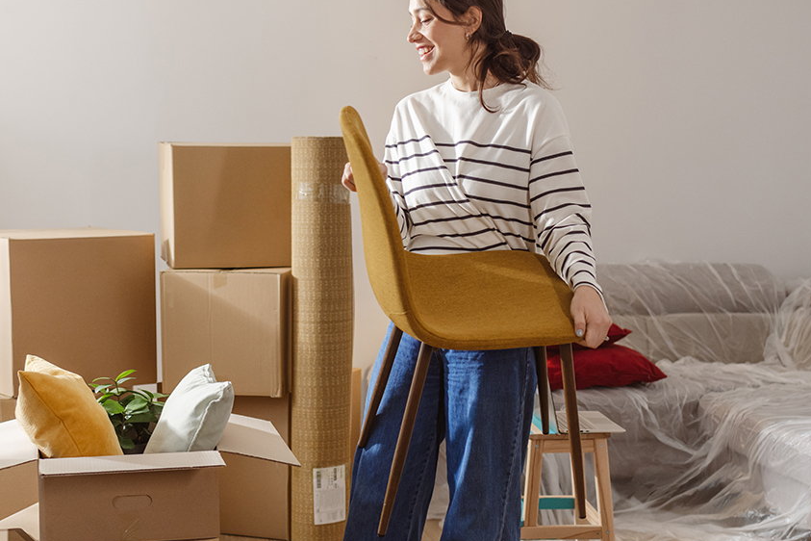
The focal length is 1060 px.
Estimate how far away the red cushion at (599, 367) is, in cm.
326.6
